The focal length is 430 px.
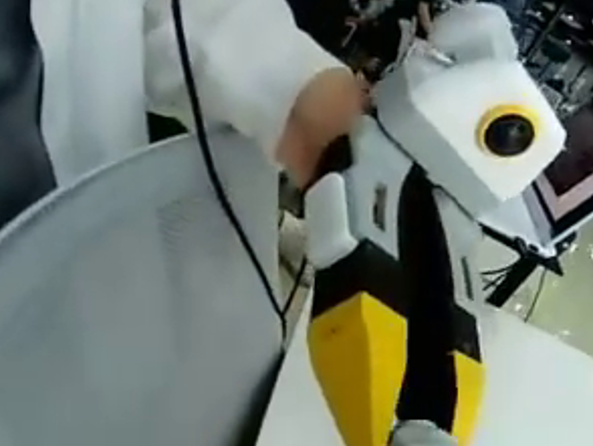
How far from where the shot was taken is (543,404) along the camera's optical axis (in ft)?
1.586

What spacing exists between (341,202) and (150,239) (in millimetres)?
135

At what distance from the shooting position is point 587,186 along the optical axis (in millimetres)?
513

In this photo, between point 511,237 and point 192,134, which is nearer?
point 192,134

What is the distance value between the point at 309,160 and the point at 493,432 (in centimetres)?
41.2

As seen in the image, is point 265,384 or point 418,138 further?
point 265,384

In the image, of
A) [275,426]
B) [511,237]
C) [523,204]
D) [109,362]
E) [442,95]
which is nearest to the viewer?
[442,95]

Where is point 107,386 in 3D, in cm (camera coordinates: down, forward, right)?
(8.0, 20.4, -10.8)

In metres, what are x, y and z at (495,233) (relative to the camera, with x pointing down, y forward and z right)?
(0.009, 0.528, 0.266)

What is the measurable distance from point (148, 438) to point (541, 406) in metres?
0.519

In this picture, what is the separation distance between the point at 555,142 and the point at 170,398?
266 mm

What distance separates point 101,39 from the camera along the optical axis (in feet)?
0.693

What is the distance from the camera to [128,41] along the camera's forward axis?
0.228 m

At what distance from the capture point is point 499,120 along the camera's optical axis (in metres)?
0.156

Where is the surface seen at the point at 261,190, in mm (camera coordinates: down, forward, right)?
(-27, 354, -30)

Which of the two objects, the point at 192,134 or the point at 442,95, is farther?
the point at 192,134

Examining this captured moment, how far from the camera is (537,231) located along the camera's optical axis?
55.0 centimetres

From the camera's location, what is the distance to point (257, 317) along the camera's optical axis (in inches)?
14.72

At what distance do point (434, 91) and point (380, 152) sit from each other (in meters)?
0.033

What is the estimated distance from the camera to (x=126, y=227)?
217 mm

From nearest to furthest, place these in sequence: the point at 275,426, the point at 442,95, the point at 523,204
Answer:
1. the point at 442,95
2. the point at 275,426
3. the point at 523,204

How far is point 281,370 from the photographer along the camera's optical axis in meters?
0.412

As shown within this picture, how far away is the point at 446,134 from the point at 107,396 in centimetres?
21.4
